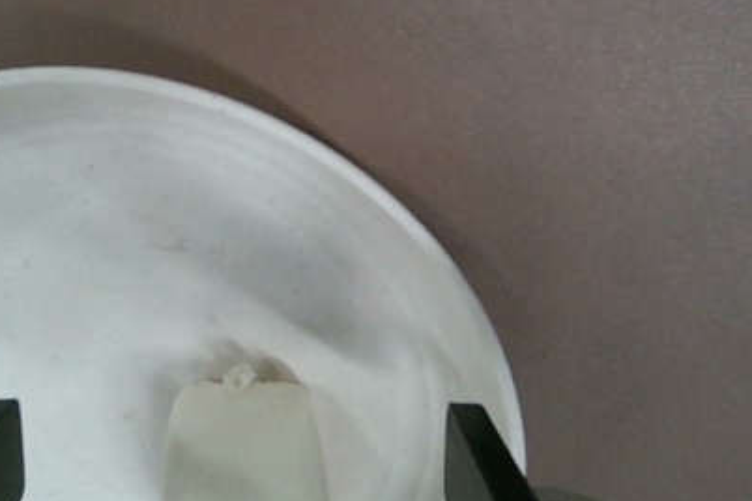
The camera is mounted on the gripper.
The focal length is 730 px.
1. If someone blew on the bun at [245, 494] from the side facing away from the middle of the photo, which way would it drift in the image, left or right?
right
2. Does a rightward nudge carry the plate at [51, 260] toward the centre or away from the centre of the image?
toward the centre
